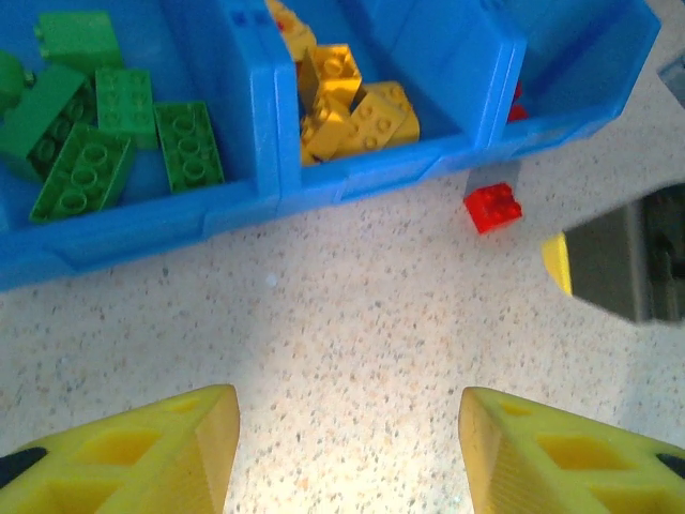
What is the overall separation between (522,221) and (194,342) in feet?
0.889

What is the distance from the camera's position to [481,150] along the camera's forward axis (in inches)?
11.33

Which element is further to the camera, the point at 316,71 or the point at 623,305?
the point at 316,71

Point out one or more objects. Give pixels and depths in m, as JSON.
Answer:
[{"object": "tray", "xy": [161, 220], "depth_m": 0.204}]

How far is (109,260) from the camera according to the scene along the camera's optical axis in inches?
8.56

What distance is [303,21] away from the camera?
1.163 ft

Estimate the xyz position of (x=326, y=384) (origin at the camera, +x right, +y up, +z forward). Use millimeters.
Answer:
(-9, -78, 253)

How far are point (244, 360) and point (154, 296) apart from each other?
2.55 inches

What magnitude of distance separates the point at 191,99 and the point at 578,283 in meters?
0.271

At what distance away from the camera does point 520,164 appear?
0.371 meters

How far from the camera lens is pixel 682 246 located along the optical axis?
0.181 meters

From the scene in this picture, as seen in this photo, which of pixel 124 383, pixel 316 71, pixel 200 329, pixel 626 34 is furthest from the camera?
pixel 626 34

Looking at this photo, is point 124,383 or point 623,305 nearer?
point 623,305

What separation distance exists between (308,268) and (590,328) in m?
0.229

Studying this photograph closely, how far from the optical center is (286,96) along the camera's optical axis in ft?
0.630

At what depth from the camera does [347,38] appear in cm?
36.2

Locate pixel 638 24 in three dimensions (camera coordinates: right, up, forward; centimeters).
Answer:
(22.2, 17.4, 31.0)

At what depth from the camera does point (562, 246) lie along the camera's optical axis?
21.9 centimetres
